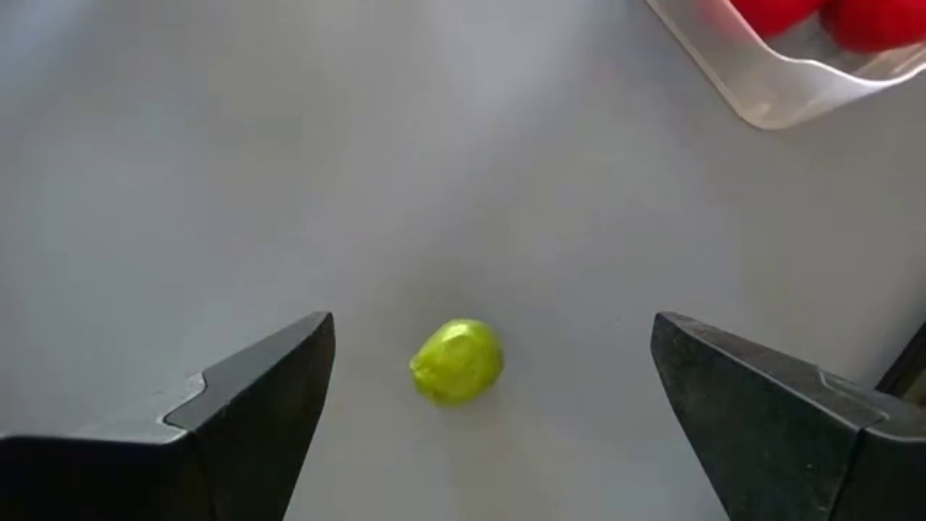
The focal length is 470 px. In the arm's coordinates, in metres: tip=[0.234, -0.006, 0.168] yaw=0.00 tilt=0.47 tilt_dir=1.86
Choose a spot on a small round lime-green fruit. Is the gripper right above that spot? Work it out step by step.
Small round lime-green fruit: pixel (457, 362)
Spot straight below the gripper: (521, 319)
Gap right in the picture ≈ -0.033 m
Gap up in the picture ≈ -0.022 m
Picture right, in the arm's axes = (cos(yaw), sin(yaw)) = (cos(0.00), sin(0.00)) = (1.000, 0.000)
Picture up, in the arm's axes = (-sin(yaw), cos(yaw)) = (0.000, 1.000)
Move = gap right × picture right + gap up × picture up = -0.033 × (1.000, 0.000) + (-0.022) × (0.000, 1.000) = (-0.033, -0.022) m
New position = tip + move = (0.234, -0.006) + (-0.033, -0.022) = (0.201, -0.028) m
Distance to move = √((-0.033)² + (-0.022)²) = 0.040 m
Lined up (within 0.02 m)? 0.040 ≥ 0.02, so no
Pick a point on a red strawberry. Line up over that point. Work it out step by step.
Red strawberry: pixel (873, 26)
Spot straight below the gripper: (521, 319)
Gap right in the picture ≈ 0.190 m
Gap up in the picture ≈ 0.159 m
Picture right, in the arm's axes = (cos(yaw), sin(yaw)) = (cos(0.00), sin(0.00)) = (1.000, 0.000)
Picture up, in the arm's axes = (-sin(yaw), cos(yaw)) = (0.000, 1.000)
Move = gap right × picture right + gap up × picture up = 0.190 × (1.000, 0.000) + 0.159 × (0.000, 1.000) = (0.190, 0.159) m
New position = tip + move = (0.234, -0.006) + (0.190, 0.159) = (0.424, 0.153) m
Distance to move = √(0.190² + 0.159²) = 0.248 m
Lined up before the move (within 0.02 m)? 0.248 ≥ 0.02, so no
